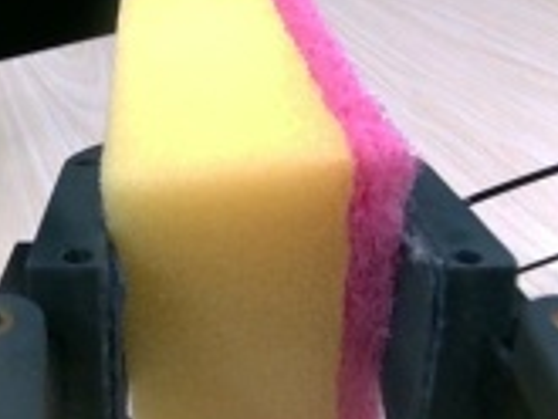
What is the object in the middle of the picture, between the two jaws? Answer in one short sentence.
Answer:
It is a sponge with a scouring layer on one side.
In this picture, how far from the camera is the sponge located at (255,261) (millimetres)? Just the number.
Answer:
68
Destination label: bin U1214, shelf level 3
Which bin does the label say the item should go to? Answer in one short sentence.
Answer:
The item should go to bin U1214.
How long would a straight line from the spot at (109,288) to the sponge located at (255,261) be (millimetres)? Just the number.
Answer:
15
Does the spot at (25,96) appear closer to the camera than the spot at (5,302) in this picture? (Y/N)
Answer:
N
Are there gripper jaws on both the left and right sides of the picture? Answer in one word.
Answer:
Yes
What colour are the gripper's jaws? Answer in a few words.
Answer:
Black or dark grey.
